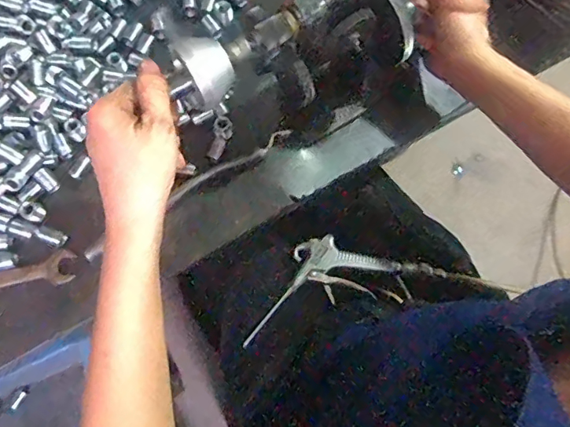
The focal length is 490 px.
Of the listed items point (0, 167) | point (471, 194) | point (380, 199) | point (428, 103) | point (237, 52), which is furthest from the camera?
point (471, 194)

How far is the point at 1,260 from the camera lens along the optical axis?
45.3cm

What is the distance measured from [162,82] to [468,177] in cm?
100.6

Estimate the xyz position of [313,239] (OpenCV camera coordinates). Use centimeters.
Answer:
(3.6, 3.2, 62.0)

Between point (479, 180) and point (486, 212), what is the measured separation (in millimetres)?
77

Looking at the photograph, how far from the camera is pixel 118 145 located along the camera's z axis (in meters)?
0.313

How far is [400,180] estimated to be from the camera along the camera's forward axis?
125.2 cm

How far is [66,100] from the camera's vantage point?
497 mm

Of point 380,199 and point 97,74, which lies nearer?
point 97,74

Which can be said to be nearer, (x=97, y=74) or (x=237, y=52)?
(x=237, y=52)

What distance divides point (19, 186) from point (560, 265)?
103.4 cm

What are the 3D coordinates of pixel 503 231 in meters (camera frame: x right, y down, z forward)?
(0.500, 0.042, 1.137)

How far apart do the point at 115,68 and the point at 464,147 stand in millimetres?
912

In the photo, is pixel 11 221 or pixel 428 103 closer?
pixel 11 221

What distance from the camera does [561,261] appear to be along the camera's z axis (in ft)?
3.447

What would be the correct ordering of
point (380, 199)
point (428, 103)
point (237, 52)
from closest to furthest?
point (237, 52), point (428, 103), point (380, 199)

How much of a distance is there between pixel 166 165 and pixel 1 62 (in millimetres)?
272

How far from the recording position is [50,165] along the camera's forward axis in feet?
1.576

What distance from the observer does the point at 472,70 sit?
485mm

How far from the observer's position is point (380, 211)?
62.1 cm

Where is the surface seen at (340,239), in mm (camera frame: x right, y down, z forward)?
(71, 32, 620)

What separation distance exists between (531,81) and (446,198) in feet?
2.524

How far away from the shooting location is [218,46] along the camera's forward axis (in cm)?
34.4
